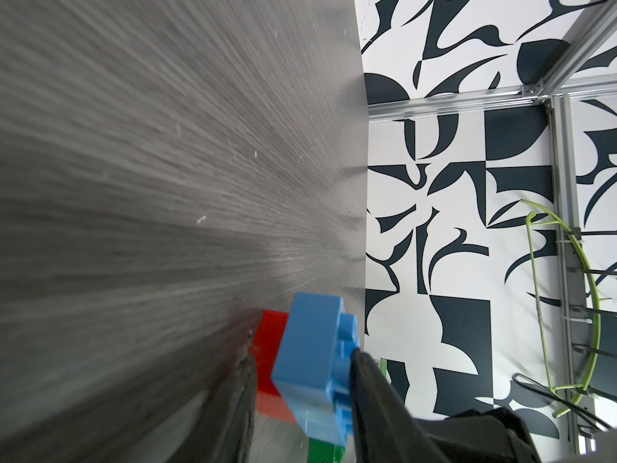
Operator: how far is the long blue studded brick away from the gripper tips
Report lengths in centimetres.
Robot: About 1.7 centimetres.
